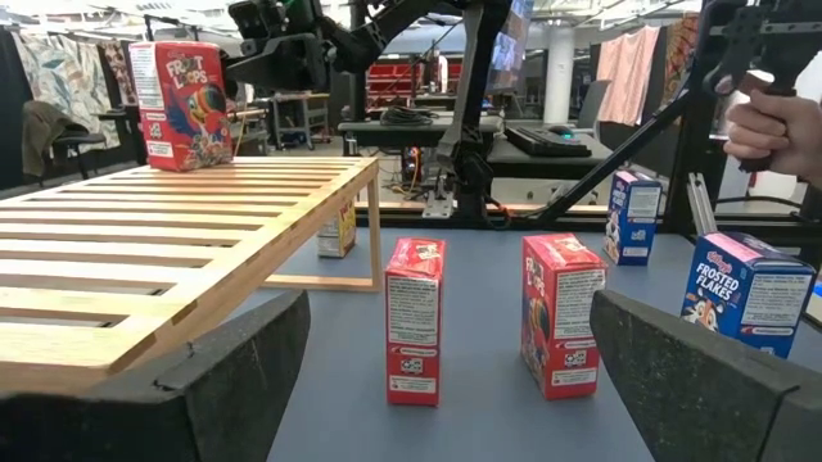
The width of the red cereal box @ [177, 71] is 8.5 cm.
The depth of the blue box @ [635, 188] is 55.8 cm.
The estimate for the length of the blue box @ [635, 188] is 13.0 cm.
